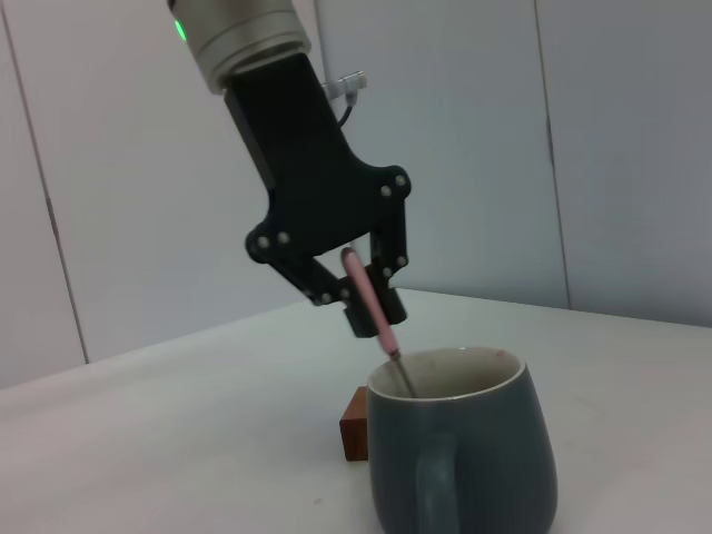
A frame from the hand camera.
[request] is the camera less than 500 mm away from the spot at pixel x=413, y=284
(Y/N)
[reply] N
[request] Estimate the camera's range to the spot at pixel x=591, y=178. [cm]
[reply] 71
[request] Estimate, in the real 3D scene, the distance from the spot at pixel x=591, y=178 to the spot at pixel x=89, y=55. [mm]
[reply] 592
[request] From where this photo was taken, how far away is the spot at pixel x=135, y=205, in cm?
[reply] 85
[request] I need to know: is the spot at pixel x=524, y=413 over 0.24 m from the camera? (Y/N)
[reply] Y
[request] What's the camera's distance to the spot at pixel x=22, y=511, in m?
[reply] 0.46
